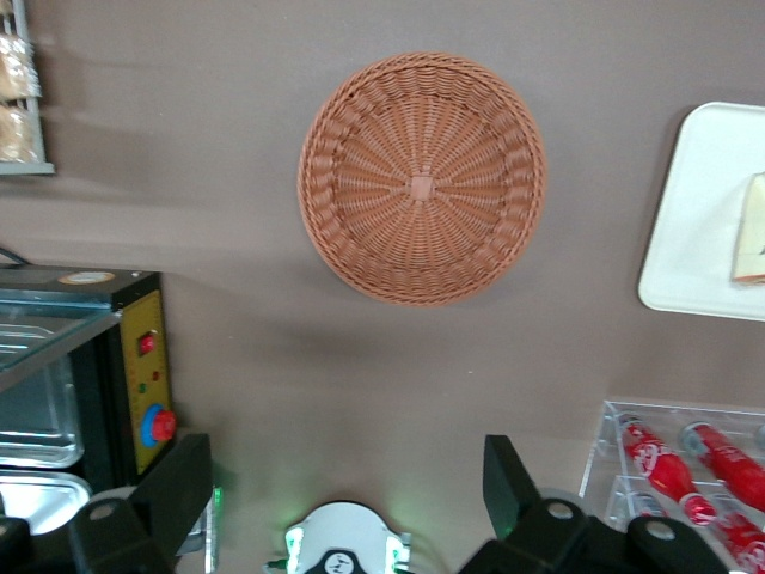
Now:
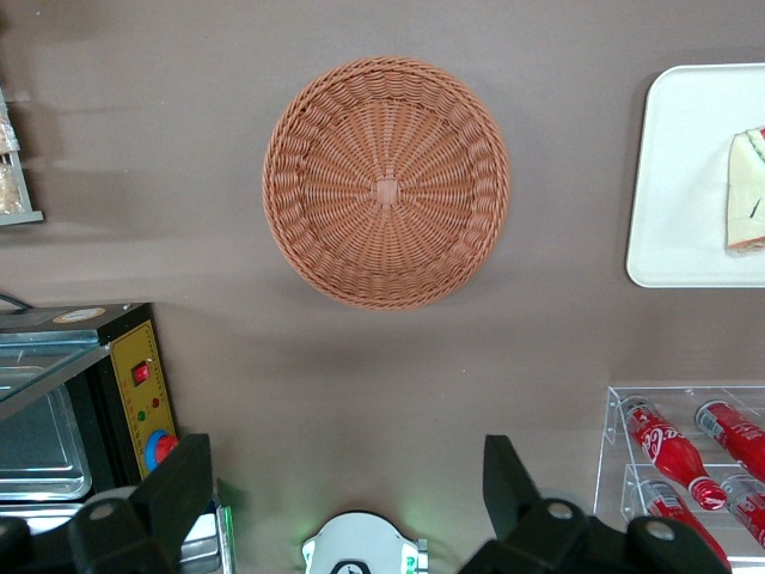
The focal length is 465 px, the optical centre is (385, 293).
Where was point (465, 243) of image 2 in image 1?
[491, 248]
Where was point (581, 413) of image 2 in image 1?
[576, 423]
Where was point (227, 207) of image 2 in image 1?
[254, 183]
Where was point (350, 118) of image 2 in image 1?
[394, 110]
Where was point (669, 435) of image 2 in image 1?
[663, 452]
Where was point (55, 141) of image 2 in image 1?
[78, 92]
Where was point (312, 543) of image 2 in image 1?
[299, 530]
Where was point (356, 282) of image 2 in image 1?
[379, 274]
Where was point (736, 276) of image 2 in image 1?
[737, 308]
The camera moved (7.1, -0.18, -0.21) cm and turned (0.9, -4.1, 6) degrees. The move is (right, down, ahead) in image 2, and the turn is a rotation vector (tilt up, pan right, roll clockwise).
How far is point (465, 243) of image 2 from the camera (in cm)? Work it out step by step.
Match in image 1: (491, 248)
Lens distortion: small
Corrected for the turn = (491, 248) rotated by (-0.9, 4.1, -6) degrees = (521, 242)
Parallax in x = 521 - 465 = 56 px
Pixels from centre = 521 - 385 = 136 px
Depth = (focal length * move right - pixels from centre * move ahead) / parallax = (465 * 7.1 - 136 * (-0.21)) / 56 = (3301.5 - (-28.56)) / 56 = 3330.06 / 56 = 59.5 cm
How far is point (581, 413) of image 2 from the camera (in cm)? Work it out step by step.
Match in image 1: (576, 423)
Lens distortion: small
Corrected for the turn = (576, 423) rotated by (-0.9, 4.1, -6) degrees = (631, 412)
Parallax in x = 631 - 581 = 50 px
Pixels from centre = 631 - 385 = 246 px
Depth = (focal length * move right - pixels from centre * move ahead) / parallax = (465 * 7.1 - 246 * (-0.21)) / 50 = (3301.5 - (-51.66)) / 50 = 3353.16 / 50 = 67.1 cm
